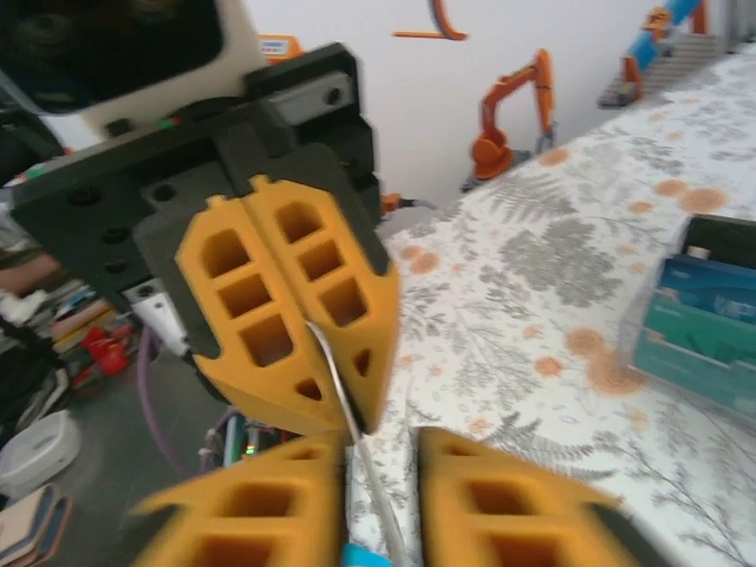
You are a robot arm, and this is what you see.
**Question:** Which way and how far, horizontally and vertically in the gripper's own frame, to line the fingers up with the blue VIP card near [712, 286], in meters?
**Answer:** 0.24 metres right, then 0.08 metres down

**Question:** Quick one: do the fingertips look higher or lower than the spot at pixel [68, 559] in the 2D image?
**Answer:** higher

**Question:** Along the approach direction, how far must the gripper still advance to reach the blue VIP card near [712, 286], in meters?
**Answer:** 0.23 metres

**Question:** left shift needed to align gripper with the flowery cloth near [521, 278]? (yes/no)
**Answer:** no

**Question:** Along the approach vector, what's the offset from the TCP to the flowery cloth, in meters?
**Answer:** 0.39 metres

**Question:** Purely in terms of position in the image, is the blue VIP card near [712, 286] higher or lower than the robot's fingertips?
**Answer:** higher

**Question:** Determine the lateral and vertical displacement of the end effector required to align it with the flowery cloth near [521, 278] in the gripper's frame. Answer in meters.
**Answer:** 0.15 metres right, then 0.15 metres down

